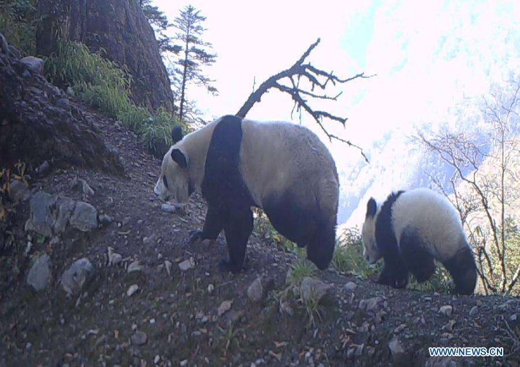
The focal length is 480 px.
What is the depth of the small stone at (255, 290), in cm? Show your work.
Edge pixels: (256, 277), (256, 301)
Physical span ≈ 19.7 cm
Span in the image = 301 - 277 = 24 px
Depth = focal length × physical span / span in the image = 480 × 19.7 / 24 = 394.0 cm
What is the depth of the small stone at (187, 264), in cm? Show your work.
Edge pixels: (179, 268), (194, 261)
Physical span ≈ 15.4 cm
Span in the image = √((194 - 179)² + (268 - 261)²) = 17 px
Depth = focal length × physical span / span in the image = 480 × 15.4 / 17 = 434.8 cm
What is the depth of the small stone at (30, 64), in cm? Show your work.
Edge pixels: (20, 59), (43, 67)
Physical span ≈ 34.9 cm
Span in the image = √((43 - 20)² + (67 - 59)²) = 24 px
Depth = focal length × physical span / span in the image = 480 × 34.9 / 24 = 698.0 cm
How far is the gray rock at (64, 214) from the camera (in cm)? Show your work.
Edge pixels: (67, 197), (58, 233)
Physical span ≈ 39.2 cm
Span in the image = √((67 - 58)² + (233 - 197)²) = 37 px
Depth = focal length × physical span / span in the image = 480 × 39.2 / 37 = 508.5 cm
